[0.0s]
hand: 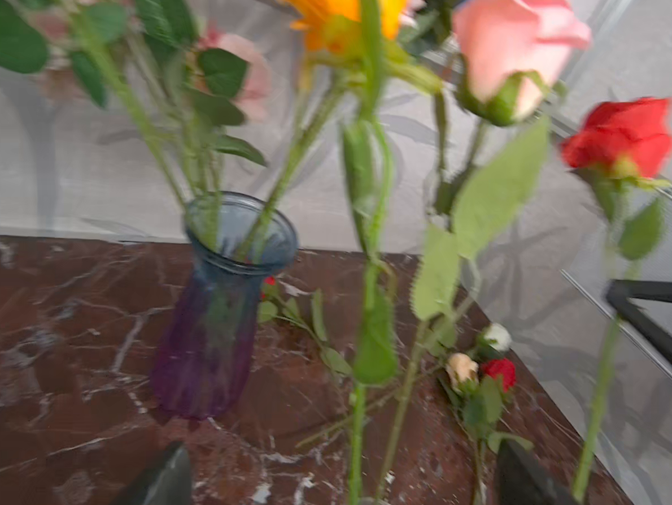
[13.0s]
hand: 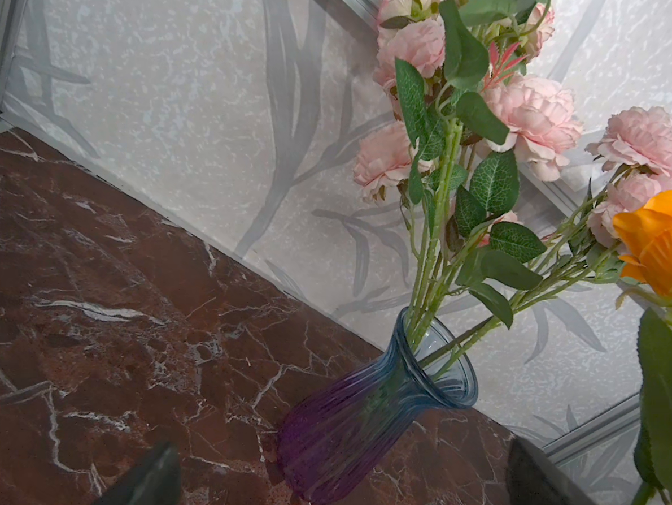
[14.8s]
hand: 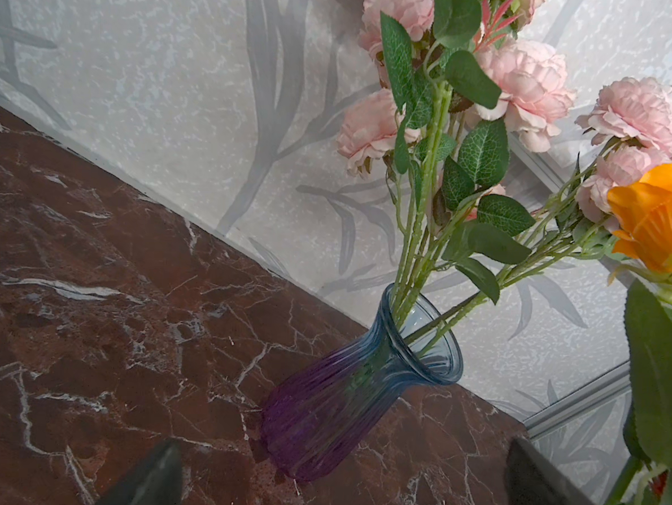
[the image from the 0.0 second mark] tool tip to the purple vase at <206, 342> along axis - 221mm
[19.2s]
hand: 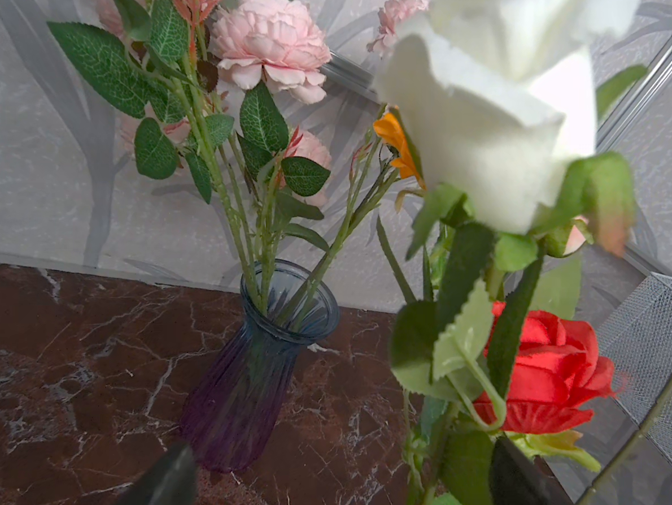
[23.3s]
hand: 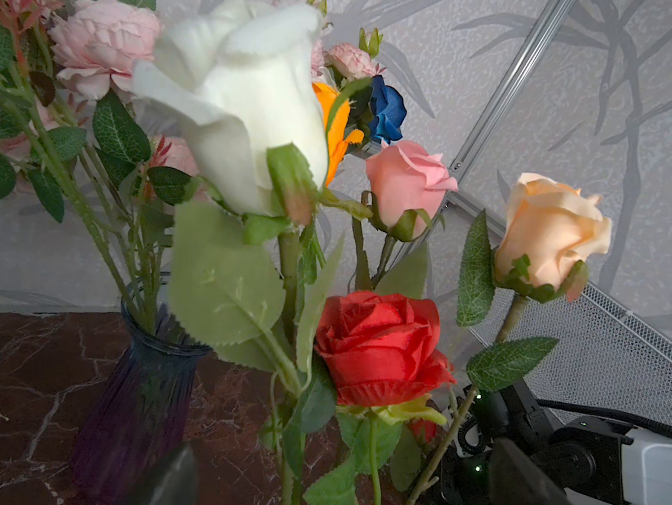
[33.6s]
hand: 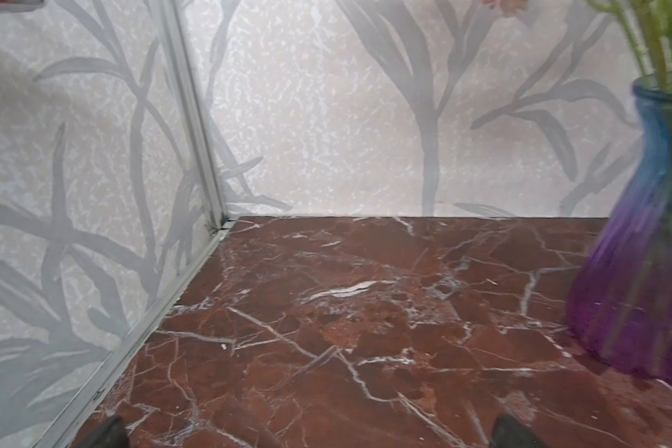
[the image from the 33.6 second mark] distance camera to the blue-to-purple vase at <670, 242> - 275mm
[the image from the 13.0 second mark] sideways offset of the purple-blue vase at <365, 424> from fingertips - 26mm right
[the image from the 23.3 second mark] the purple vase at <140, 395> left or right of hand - left
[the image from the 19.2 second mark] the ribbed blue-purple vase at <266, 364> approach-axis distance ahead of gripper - 218mm
